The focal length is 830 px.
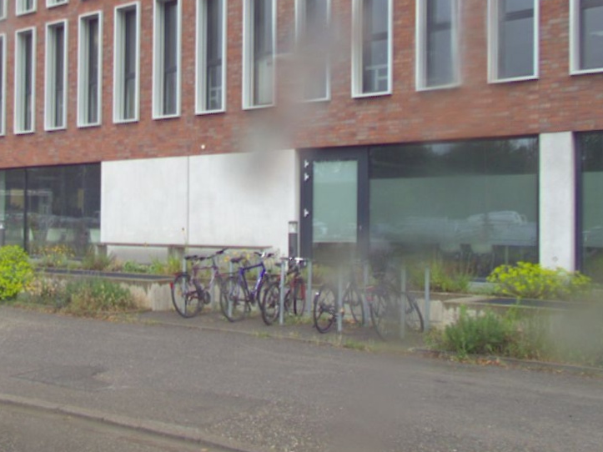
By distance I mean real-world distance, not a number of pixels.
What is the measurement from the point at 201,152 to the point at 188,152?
1.49 ft

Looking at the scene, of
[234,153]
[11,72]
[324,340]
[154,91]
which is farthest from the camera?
[11,72]

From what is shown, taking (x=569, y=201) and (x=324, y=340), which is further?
(x=569, y=201)

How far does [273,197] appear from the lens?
18.3m

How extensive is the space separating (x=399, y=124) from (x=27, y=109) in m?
11.8

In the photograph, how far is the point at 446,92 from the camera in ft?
53.1

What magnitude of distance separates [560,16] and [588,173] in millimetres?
2675

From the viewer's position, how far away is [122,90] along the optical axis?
68.9 ft

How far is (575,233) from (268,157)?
6322mm

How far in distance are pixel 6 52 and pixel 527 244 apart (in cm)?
1547

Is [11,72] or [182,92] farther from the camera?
[11,72]

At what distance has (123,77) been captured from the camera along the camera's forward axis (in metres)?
21.0

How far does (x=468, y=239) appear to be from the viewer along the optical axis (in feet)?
53.6

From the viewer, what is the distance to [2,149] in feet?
76.5

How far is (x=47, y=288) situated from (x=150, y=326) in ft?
10.6

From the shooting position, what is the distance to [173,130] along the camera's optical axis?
780 inches

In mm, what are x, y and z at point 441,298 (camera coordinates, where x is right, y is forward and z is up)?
(2053, 13451, -1059)

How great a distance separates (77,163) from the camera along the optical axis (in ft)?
70.9

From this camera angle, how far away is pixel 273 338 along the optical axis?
40.6 feet

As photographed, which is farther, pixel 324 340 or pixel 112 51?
pixel 112 51

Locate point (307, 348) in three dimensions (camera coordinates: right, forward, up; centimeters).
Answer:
(4, 1156, -160)

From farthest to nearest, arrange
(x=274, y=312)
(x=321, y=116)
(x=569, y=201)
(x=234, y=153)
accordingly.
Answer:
(x=234, y=153), (x=321, y=116), (x=569, y=201), (x=274, y=312)

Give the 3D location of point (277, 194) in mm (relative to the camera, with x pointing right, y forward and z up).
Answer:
(-562, 18253, 656)
